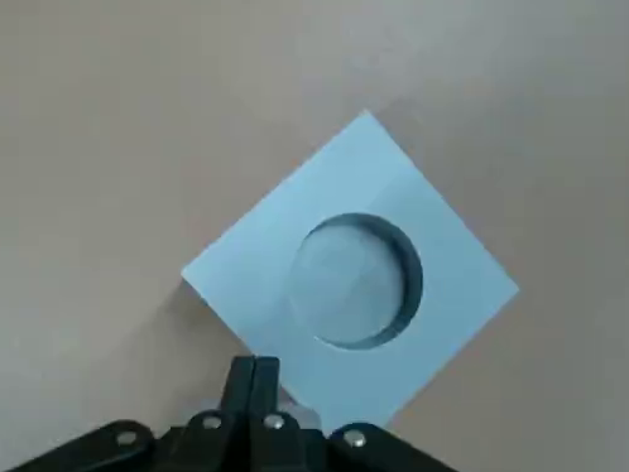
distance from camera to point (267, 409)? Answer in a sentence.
Point (267, 409) is at a depth of 118 mm.
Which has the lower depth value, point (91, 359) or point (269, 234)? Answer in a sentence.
Weighing point (91, 359) against point (269, 234) for camera distance, the nearer is point (269, 234).
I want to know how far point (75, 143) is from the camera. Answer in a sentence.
The distance between the lens and point (75, 143) is 239 mm.
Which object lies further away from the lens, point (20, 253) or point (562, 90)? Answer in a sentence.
For point (20, 253) versus point (562, 90), the deeper object is point (562, 90).
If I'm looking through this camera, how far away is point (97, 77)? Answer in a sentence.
Seen from the camera, point (97, 77) lies at a depth of 241 mm.
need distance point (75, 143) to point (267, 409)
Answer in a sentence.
The distance of point (75, 143) from point (267, 409) is about 186 mm.
